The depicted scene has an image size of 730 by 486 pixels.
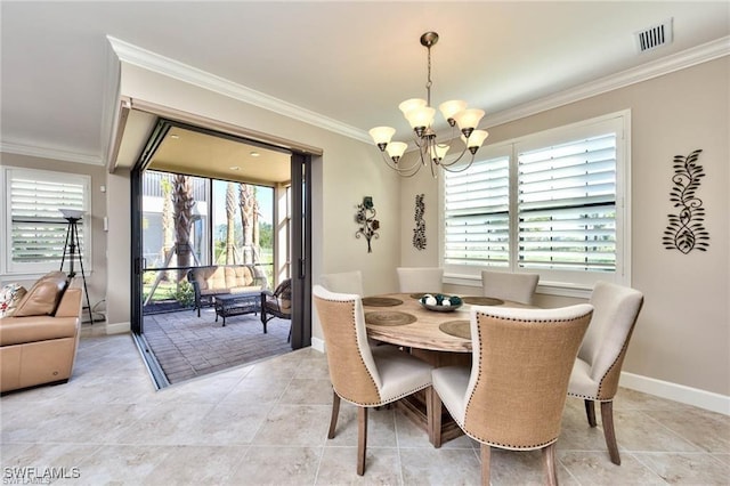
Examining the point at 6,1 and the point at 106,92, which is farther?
the point at 106,92

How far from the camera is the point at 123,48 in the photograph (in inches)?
83.4

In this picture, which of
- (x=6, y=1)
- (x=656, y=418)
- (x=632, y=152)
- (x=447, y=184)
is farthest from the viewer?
(x=447, y=184)

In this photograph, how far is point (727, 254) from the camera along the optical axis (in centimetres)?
215

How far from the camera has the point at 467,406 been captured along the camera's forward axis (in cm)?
141

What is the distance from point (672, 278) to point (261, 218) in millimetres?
4611

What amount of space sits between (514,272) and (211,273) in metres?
4.85

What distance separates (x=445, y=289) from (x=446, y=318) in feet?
6.20

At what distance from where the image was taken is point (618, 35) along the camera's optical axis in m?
2.07

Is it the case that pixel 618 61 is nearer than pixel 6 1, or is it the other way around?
pixel 6 1

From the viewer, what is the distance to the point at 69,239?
454 centimetres

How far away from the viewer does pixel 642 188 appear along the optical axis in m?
2.49

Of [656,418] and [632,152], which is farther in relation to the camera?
[632,152]

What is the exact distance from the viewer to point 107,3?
69.7 inches

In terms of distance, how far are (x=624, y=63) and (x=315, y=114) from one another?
2780 mm

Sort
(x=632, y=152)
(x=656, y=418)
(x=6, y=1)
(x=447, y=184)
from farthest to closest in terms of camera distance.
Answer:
(x=447, y=184), (x=632, y=152), (x=656, y=418), (x=6, y=1)

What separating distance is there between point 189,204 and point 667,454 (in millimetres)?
6411

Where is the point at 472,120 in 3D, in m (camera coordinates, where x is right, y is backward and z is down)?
(0.69, -1.90, -0.78)

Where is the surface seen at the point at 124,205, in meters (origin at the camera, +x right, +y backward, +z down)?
(-3.43, -4.25, -0.53)

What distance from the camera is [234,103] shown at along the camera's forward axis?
271cm

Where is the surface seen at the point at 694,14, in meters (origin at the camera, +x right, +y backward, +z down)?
(2.08, -1.88, -1.45)

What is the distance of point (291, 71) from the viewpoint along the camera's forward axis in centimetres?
247

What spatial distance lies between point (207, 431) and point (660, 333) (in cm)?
353
